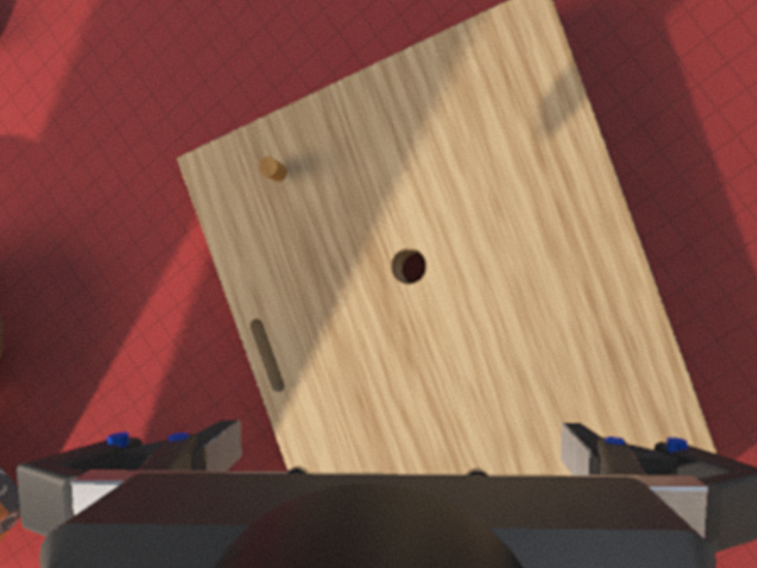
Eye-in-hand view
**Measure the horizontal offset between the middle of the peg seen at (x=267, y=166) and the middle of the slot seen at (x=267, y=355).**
8.1 centimetres

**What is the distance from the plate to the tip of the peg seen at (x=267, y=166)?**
1.0 centimetres

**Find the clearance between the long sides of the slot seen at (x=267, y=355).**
0.6 centimetres

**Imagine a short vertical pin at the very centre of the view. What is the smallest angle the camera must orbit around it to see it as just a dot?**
15°

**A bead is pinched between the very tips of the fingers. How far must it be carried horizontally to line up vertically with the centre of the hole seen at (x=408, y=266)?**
5.6 centimetres

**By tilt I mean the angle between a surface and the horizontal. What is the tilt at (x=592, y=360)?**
0°

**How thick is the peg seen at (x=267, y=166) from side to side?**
0.8 centimetres

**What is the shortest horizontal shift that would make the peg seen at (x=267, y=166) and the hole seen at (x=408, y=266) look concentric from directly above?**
7.1 centimetres

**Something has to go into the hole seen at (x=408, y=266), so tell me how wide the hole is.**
1.6 centimetres

